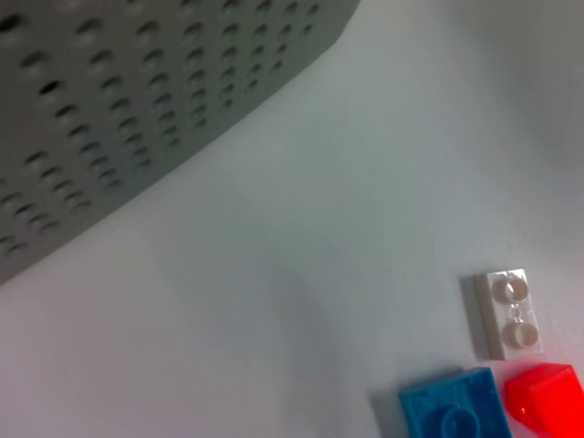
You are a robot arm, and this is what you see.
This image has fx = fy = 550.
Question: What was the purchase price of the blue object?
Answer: The photo cannot tell.

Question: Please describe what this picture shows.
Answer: The picture shows a pale surface with a white studded brick, a blue block and a bright red object at the lower right, and a grey panel with rows of round holes or dimples at the upper left.

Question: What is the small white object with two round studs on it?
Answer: It is a toy building brick.

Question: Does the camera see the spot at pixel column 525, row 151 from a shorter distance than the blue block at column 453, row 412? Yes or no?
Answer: No

